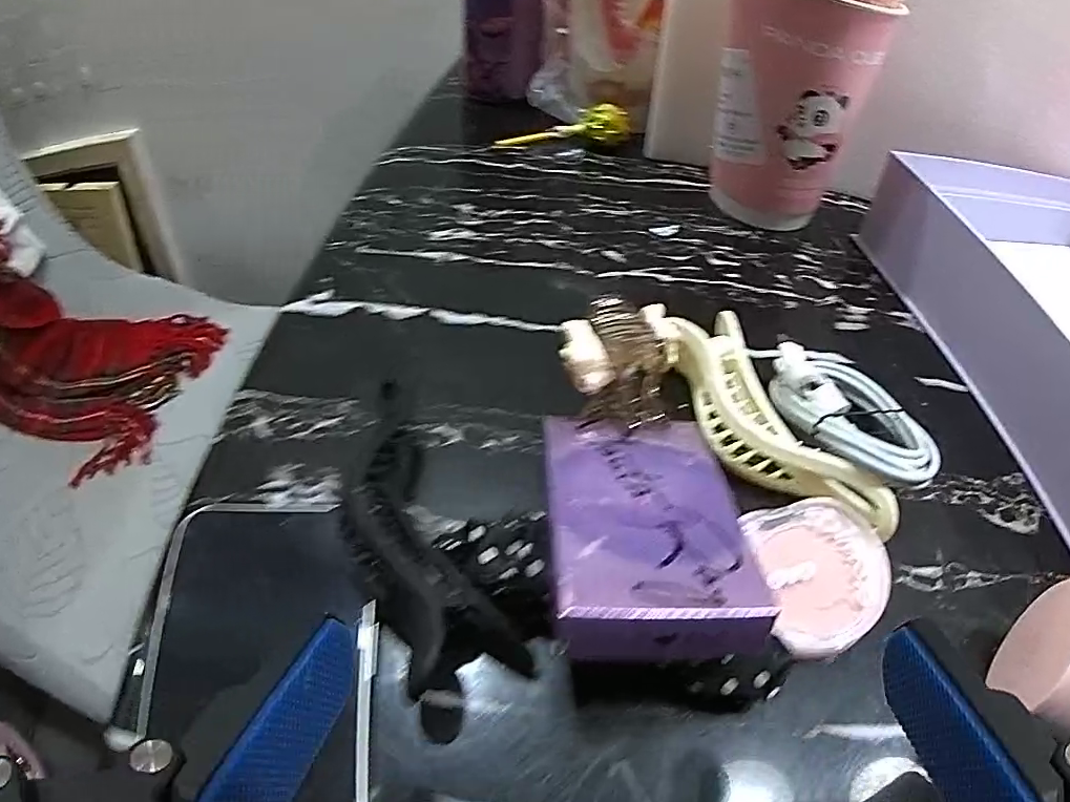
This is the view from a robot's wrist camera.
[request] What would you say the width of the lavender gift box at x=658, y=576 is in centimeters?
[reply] about 4.8 centimetres
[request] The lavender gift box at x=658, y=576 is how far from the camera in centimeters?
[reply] about 14.4 centimetres
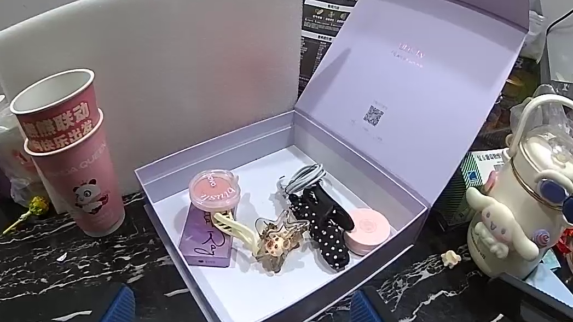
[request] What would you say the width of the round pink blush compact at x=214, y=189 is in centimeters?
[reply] about 5.1 centimetres
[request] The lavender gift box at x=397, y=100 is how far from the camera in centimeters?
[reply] about 32.6 centimetres
